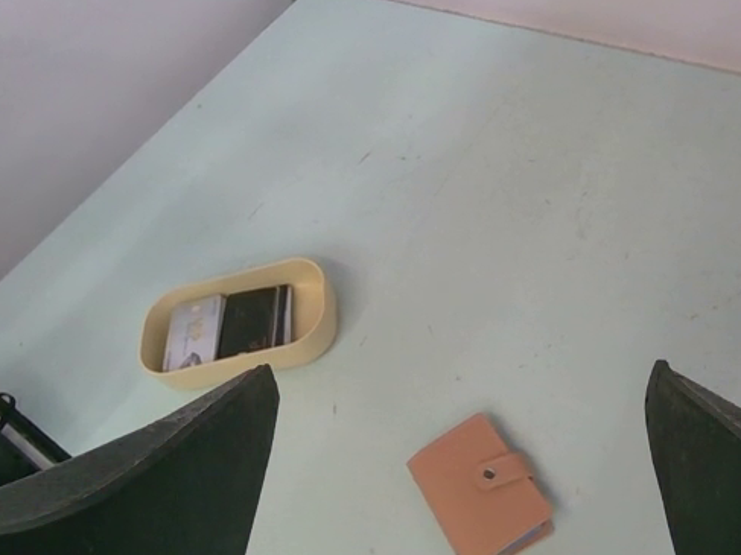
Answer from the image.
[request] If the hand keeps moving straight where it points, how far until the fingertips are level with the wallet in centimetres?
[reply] ~11.3 cm
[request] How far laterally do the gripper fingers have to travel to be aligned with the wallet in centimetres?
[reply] Right: 2.0 cm
